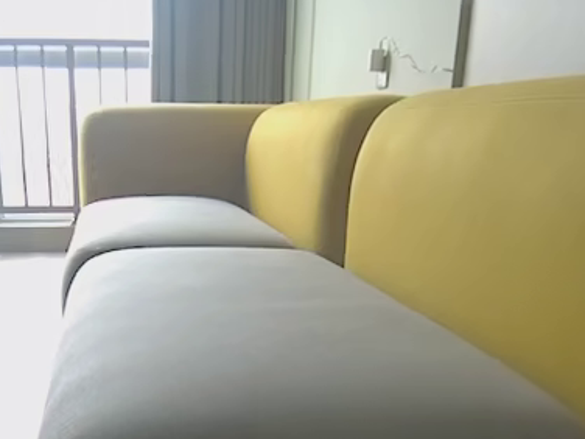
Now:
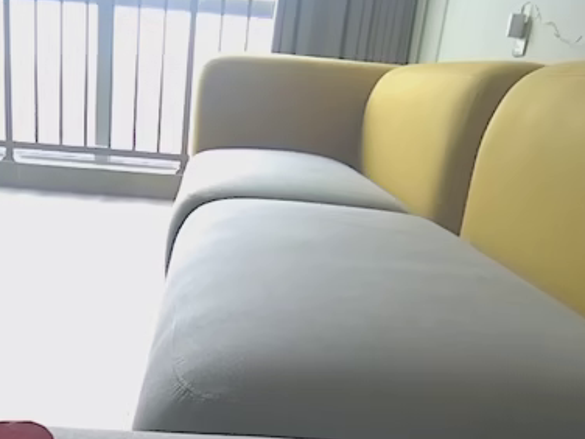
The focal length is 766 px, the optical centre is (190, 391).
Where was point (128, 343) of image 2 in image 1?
[33, 403]
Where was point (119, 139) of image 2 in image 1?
[10, 196]
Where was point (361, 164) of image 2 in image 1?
[248, 203]
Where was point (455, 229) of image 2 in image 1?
[339, 261]
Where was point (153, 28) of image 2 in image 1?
[32, 86]
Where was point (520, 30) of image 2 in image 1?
[380, 64]
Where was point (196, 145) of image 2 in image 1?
[86, 197]
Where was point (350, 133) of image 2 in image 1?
[235, 173]
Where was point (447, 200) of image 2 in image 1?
[329, 233]
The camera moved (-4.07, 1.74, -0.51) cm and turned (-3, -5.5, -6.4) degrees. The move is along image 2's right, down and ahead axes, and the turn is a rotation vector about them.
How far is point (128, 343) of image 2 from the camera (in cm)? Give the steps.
Same point in image 1: (33, 403)
Lens distortion: small
Without the rotation = (33, 403) rotated by (3, 5.5, 6.4) degrees = (110, 350)
Disparity in x = 110 - 128 = -18 px
Pixels from centre = 110 - 190 = -80 px
Depth = (focal length * move right - pixels from centre * move ahead) / disparity = (766 * (-4.07) - (-80) * (-0.51)) / (-18) = (-3117.62 - 40.8) / (-18) = -3158.42 / (-18) = 175.5 cm
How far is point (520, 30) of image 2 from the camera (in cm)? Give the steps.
Same point in image 1: (380, 64)
Lens distortion: too large to triangulate
Depth by eye ~ 207.5 cm
